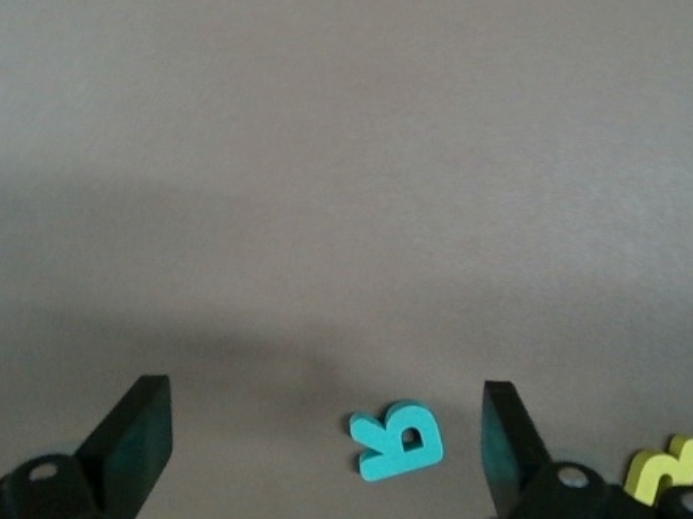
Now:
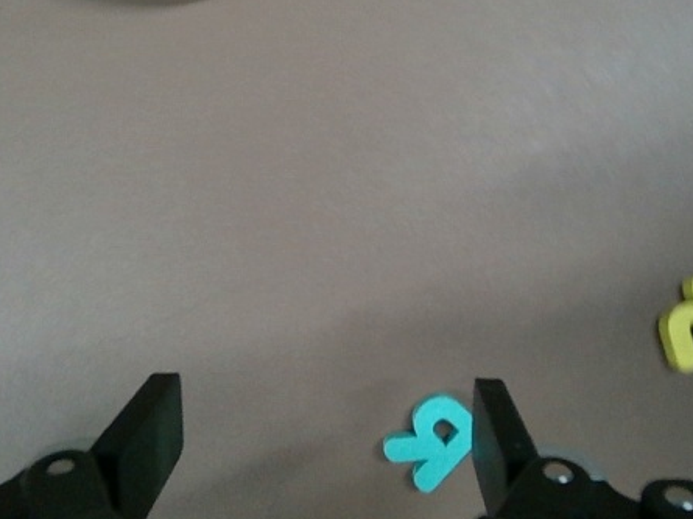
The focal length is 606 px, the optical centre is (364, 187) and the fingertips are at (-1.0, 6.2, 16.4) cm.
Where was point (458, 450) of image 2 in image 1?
[414, 461]
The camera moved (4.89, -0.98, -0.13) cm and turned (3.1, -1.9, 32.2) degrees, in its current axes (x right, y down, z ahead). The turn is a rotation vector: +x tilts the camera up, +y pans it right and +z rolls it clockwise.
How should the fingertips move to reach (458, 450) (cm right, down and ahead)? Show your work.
Match in image 1: (414, 461)
Lens distortion: small
Without the rotation = (414, 461) rotated by (-3.1, 1.9, -32.2) degrees = (587, 425)
Disparity in x = 587 - 458 = 129 px
Pixels from centre = 587 - 364 = 223 px
Depth = (focal length * move right - pixels from centre * move ahead) / disparity = (606 * 4.89 - 223 * (-0.13)) / 129 = (2963.34 - (-28.99)) / 129 = 2992.33 / 129 = 23.2 cm
Right of the camera = (x - centre x) * depth / focal length = (458 - 364) * 23.2 / 606 = 3.6 cm
Down from the camera = (y - centre y) * depth / focal length = (450 - 187) * 23.2 / 606 = 10.1 cm
From the fingertips = (right, down, depth) - fingertips = (3.6, 10.1, 23.2) - (-1.0, 6.2, 16.4) = (4.6, 3.9, 6.8) cm
Between the fingers? no
